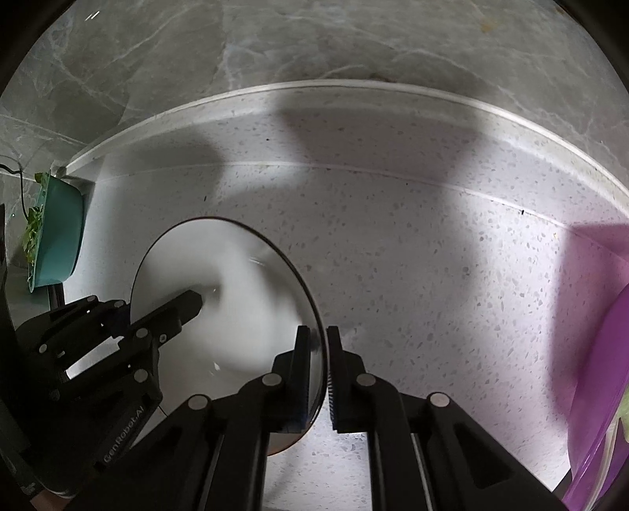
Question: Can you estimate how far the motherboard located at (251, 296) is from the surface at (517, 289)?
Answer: no motherboard in this image

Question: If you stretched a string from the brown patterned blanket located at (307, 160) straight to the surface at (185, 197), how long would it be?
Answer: not visible

